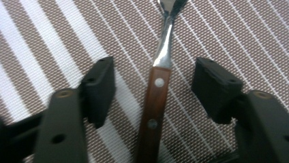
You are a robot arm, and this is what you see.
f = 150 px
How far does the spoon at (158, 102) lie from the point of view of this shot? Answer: about 0.09 m
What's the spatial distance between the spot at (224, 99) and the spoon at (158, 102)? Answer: about 0.03 m
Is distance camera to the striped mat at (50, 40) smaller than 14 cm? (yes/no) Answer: yes
